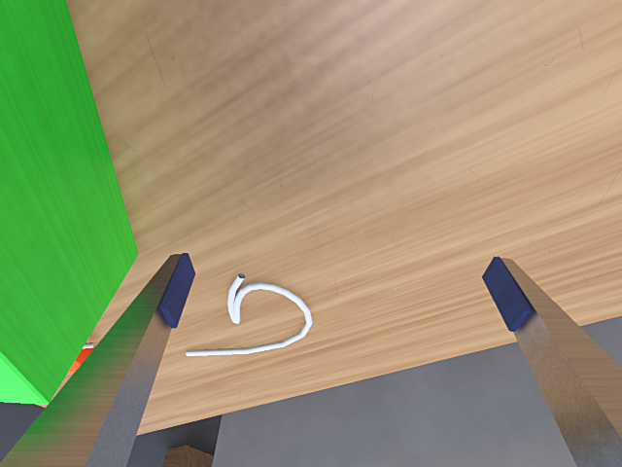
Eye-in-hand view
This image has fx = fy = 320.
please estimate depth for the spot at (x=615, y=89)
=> It's roughly 13.9 cm from the lens.
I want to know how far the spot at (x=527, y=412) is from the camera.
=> 38.0 cm.
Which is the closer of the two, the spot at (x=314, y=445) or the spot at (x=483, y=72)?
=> The spot at (x=483, y=72) is closer to the camera.
